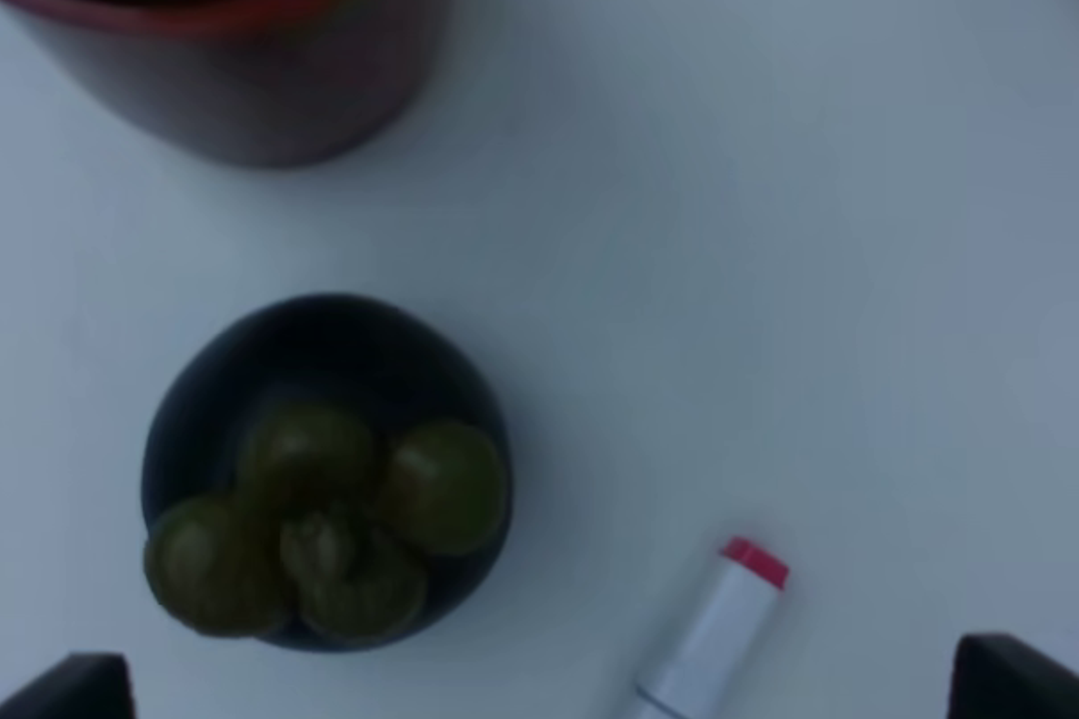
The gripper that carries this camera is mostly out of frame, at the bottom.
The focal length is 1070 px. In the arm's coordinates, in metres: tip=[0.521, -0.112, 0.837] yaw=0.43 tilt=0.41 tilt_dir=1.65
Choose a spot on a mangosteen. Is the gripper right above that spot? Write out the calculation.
Mangosteen: at (323, 475)
Going straight down, the gripper lands at: (470, 583)
Error right in the picture: about -0.026 m
Error up in the picture: about 0.022 m
Picture right, in the arm's axes = (cos(yaw), sin(yaw)) = (cos(0.43), sin(0.43)) = (0.909, 0.417)
Picture up, in the arm's axes = (-sin(yaw), cos(yaw)) = (-0.417, 0.909)
Move = error right * picture right + error up * picture up = -0.026 * (0.909, 0.417) + 0.022 * (-0.417, 0.909) = (-0.033, 0.009) m
Target = tip + move = (0.521, -0.112) + (-0.033, 0.009) = (0.488, -0.103) m
Distance to move = sqrt((-0.033)^2 + 0.009^2) = 0.034 m
Lined up (within 0.02 m)? 0.034 >= 0.02, so no
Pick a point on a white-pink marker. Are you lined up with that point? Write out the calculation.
White-pink marker: at (689, 689)
Going straight down, the gripper lands at: (470, 583)
Error right in the picture: about 0.052 m
Error up in the picture: about -0.030 m
Picture right, in the arm's axes = (cos(yaw), sin(yaw)) = (cos(0.43), sin(0.43)) = (0.909, 0.417)
Picture up, in the arm's axes = (-sin(yaw), cos(yaw)) = (-0.417, 0.909)
Move = error right * picture right + error up * picture up = 0.052 * (0.909, 0.417) + (-0.030) * (-0.417, 0.909) = (0.060, -0.006) m
Target = tip + move = (0.521, -0.112) + (0.060, -0.006) = (0.581, -0.118) m
Distance to move = sqrt(0.060^2 + (-0.006)^2) = 0.060 m
Lined up (within 0.02 m)? 0.060 >= 0.02, so no
